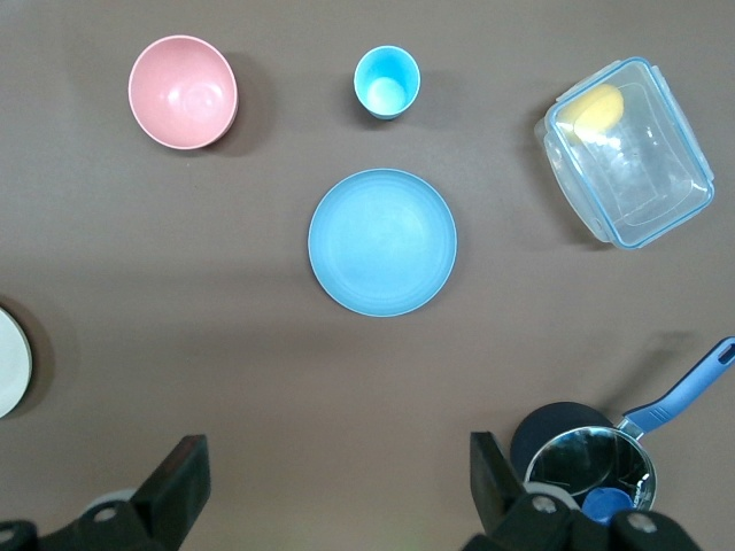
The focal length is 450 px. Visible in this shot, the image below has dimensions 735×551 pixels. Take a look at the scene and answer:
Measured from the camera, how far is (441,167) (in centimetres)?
60.2

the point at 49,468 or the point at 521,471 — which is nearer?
the point at 521,471

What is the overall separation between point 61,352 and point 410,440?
53.6 cm

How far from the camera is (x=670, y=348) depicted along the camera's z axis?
2.061ft

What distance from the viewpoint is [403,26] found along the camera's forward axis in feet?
1.886

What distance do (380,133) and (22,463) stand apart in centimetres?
73.3

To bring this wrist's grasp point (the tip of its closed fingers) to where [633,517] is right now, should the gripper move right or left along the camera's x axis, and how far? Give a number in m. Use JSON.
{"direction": "right", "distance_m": 0.069}

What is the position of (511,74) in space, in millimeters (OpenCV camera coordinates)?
(185, -267, 580)

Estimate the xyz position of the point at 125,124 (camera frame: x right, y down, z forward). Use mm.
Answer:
(-336, -210, 605)

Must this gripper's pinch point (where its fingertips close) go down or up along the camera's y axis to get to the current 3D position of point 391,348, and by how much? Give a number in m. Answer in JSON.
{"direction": "down", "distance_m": 0.043}

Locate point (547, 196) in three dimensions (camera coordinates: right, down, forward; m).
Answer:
(0.241, -0.110, 0.604)

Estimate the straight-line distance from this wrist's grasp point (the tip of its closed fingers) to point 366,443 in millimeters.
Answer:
536

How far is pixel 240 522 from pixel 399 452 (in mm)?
276

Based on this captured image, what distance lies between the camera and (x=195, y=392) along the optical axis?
660 millimetres

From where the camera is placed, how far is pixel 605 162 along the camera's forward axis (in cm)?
54.1

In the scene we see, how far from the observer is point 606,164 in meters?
0.541

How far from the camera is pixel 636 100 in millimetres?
528

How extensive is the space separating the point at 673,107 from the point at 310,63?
0.450 meters

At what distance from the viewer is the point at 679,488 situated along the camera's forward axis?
2.154ft

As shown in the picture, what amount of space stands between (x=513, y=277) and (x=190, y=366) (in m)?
0.487

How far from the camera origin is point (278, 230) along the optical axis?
24.45 inches

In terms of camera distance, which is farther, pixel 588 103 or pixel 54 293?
pixel 54 293

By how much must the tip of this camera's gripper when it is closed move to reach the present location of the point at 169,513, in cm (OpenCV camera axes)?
(-4.4, 0.4, -4.5)

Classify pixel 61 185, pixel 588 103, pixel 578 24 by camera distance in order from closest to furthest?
pixel 588 103 < pixel 578 24 < pixel 61 185

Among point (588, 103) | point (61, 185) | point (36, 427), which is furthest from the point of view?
point (36, 427)

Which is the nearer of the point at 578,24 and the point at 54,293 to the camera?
the point at 578,24

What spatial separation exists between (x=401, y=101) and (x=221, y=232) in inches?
11.98
